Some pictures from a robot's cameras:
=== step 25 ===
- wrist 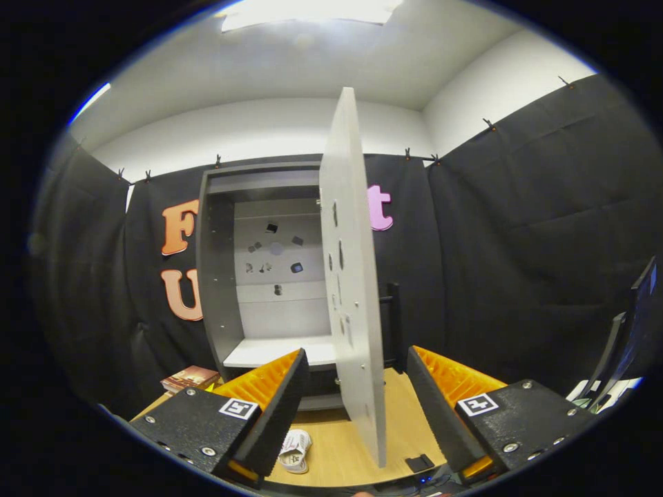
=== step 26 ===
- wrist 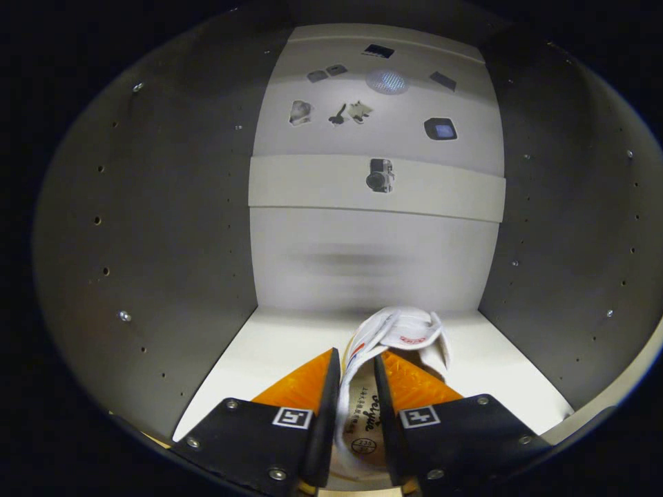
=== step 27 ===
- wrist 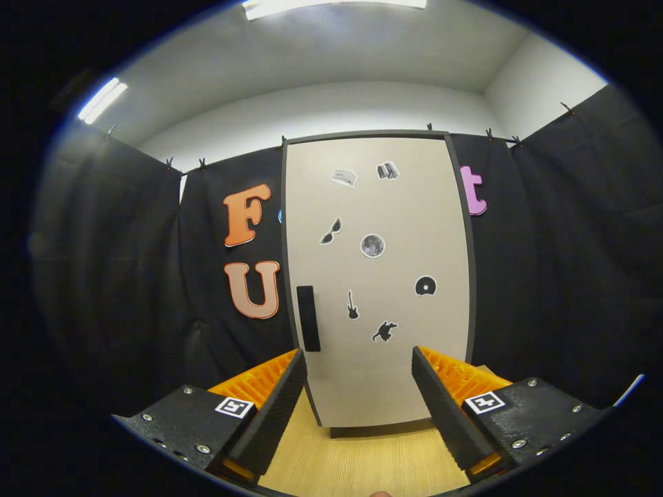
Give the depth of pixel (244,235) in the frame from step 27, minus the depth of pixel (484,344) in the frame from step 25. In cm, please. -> 31.9 centimetres
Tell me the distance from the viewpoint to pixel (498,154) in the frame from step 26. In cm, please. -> around 22.6 centimetres
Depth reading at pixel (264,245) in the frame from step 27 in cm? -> around 106.7 centimetres
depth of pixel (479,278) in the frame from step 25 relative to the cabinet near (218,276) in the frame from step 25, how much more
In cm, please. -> around 23.7 centimetres
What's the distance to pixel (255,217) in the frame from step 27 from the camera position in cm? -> around 108.7 centimetres
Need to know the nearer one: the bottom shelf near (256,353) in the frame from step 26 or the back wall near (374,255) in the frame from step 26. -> the bottom shelf
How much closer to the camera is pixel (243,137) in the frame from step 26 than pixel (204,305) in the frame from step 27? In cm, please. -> 89.7 centimetres
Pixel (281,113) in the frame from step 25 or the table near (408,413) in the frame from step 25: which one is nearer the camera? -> the table near (408,413) in the frame from step 25
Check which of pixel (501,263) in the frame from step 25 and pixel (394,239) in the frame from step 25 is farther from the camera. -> pixel (394,239) in the frame from step 25
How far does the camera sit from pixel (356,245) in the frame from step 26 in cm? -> around 27.9 centimetres
